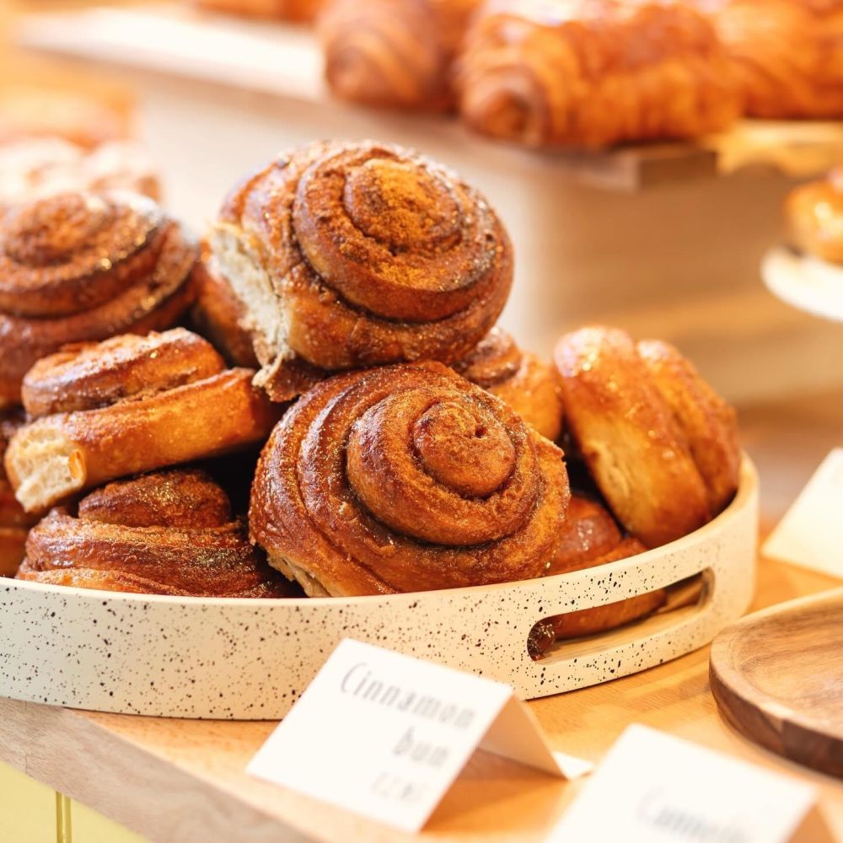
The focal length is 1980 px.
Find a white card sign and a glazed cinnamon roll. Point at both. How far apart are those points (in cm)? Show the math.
White card sign: pixel (396, 735), depth ~ 56.8 cm
Glazed cinnamon roll: pixel (406, 486), depth ~ 61.6 cm
Difference in the image plane ~ 7.0 cm
Depth difference = 61.6 - 56.8 = 4.8 cm
Distance = sqrt(difference in the image plane**2 + depth difference**2) = sqrt(7.0**2 + 4.8**2) = 8.5 cm
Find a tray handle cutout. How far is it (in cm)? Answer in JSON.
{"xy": [620, 620], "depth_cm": 67.9}
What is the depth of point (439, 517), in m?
0.62
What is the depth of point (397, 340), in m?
0.67
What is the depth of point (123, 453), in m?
0.66
